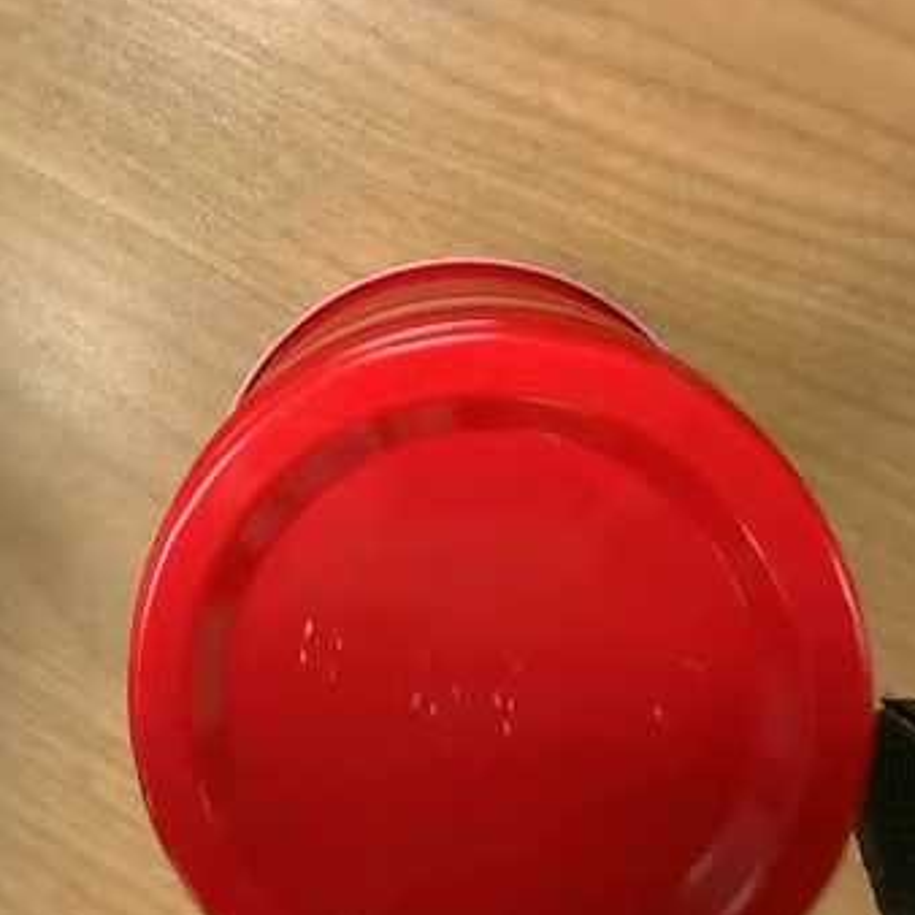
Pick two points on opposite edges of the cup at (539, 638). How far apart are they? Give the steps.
Physical size ≈ 6.0 cm
Edge pixels: (134, 638), (864, 638)
Size in the image = 864 - 134 = 730 px
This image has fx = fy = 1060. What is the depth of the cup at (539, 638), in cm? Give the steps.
Depth = focal length × physical size / size in the image = 1060 × 6.0 / 730 = 8.7 cm
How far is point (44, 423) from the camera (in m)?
0.207
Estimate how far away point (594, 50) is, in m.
0.197
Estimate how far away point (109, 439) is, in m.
0.205
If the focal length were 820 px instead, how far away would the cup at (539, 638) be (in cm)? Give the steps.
Depth = focal length × physical size / size in the image = 820 × 6.0 / 730 = 6.7 cm
